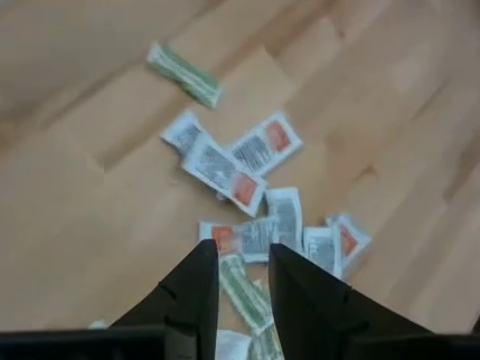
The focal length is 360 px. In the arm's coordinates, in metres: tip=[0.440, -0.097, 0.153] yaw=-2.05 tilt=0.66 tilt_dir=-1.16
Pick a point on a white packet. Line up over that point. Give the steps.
White packet: pixel (209, 163)
Going straight down, the gripper lands at: (137, 253)
Offset right in the image ≈ 0.045 m
Offset up in the image ≈ 0.061 m
Image right, in the arm's axes = (cos(yaw), sin(yaw)) = (cos(-2.05), sin(-2.05)) = (-0.461, -0.887)
Image up, in the arm's axes = (-sin(yaw), cos(yaw)) = (0.887, -0.461)
Move = offset right × image right + offset up × image up = 0.045 × (-0.461, -0.887) + 0.061 × (0.887, -0.461) = (0.033, -0.068) m
Goal = tip + move = (0.440, -0.097) + (0.033, -0.068) = (0.473, -0.165) m
Distance to move = √(0.033² + (-0.068)²) = 0.076 m
Lined up to begin with (within 0.02 m)? 0.076 ≥ 0.02, so no
